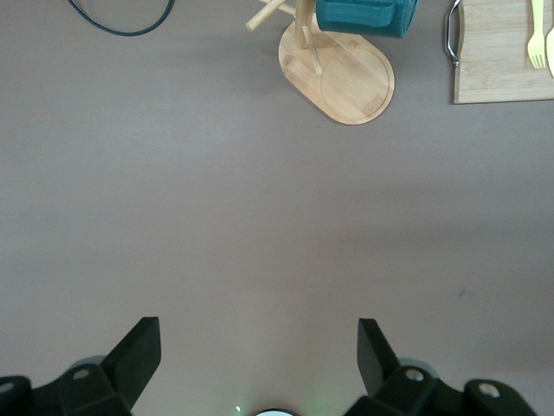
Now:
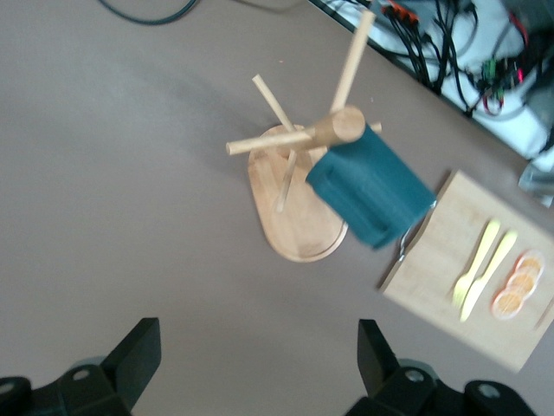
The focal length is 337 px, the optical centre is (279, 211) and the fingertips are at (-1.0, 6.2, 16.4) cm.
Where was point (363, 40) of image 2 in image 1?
out of view
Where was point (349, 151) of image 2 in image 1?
out of view
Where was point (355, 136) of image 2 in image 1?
out of view
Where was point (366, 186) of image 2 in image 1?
out of view
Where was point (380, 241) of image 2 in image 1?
[391, 19]
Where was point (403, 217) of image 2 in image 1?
out of view
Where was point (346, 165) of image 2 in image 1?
out of view
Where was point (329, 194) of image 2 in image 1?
[332, 11]
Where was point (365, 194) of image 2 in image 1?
out of view
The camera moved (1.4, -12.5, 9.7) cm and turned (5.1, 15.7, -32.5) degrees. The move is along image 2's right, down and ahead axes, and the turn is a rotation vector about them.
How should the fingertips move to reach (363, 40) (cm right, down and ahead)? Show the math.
Same point in image 1: out of view, so can't triangulate
Depth by eye ≈ 25.2 cm
Right of the camera ≈ 6.4 cm
Down from the camera ≈ -12.9 cm
From the fingertips = (right, down, depth) - fingertips = (6.4, -12.9, 25.2) - (-1.0, 6.2, 16.4) = (7.4, -19.1, 8.8) cm
Between the fingers? no
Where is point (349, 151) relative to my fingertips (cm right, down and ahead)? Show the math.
Same point in image 1: out of view, so can't triangulate
Depth by eye ≈ 29.3 cm
Right of the camera = (x - centre x) · depth / focal length = (349 - 279) · 29.3 / 337 = 6.1 cm
Down from the camera = (y - centre y) · depth / focal length = (151 - 211) · 29.3 / 337 = -5.2 cm
From the fingertips = (right, down, depth) - fingertips = (6.1, -5.2, 29.3) - (-1.0, 6.2, 16.4) = (7.1, -11.4, 12.9) cm
Between the fingers? no
